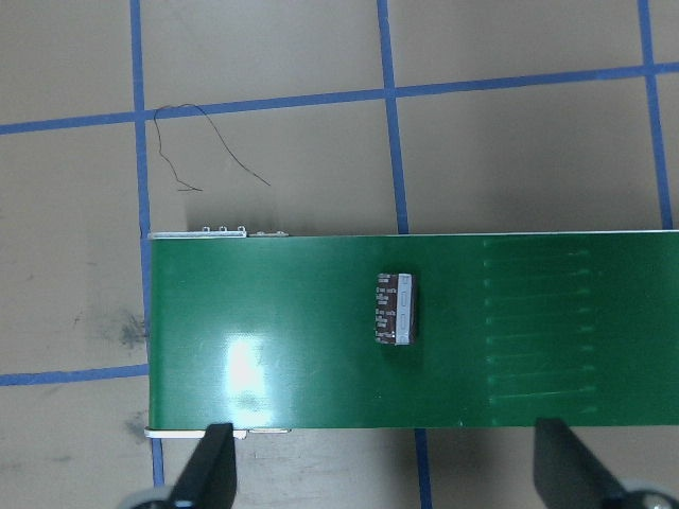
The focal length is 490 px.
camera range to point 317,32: 47.2 centimetres.
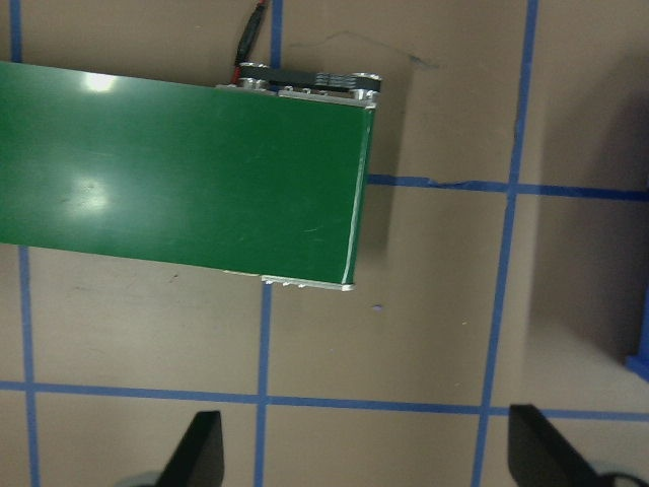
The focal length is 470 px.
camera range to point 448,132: 45.7 centimetres.
